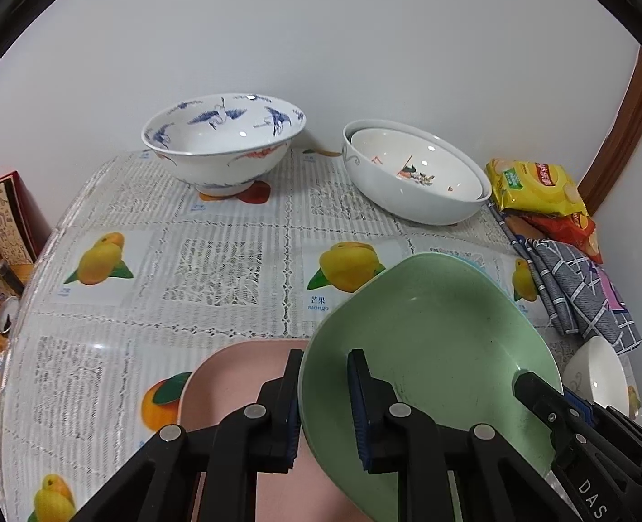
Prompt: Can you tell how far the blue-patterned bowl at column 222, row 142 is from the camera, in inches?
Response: Somewhere near 13.1 in.

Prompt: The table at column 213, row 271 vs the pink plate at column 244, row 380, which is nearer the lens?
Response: That's the pink plate.

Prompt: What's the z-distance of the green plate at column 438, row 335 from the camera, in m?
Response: Roughly 0.145 m from the viewpoint.

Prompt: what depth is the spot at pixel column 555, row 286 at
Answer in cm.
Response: Somewhere near 26.0 cm.

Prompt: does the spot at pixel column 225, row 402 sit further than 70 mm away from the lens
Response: yes

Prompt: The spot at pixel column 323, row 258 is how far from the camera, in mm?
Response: Close to 248 mm.

